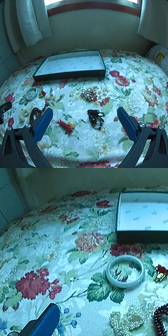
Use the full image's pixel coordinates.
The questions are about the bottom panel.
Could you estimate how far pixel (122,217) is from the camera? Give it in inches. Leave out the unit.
14.6

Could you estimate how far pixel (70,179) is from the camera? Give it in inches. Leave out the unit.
25.4

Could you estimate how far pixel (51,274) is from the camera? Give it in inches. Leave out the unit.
11.5

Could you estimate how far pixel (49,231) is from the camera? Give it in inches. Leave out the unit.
16.2

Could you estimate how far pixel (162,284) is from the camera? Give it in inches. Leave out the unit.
8.4

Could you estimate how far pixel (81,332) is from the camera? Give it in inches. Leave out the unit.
7.7

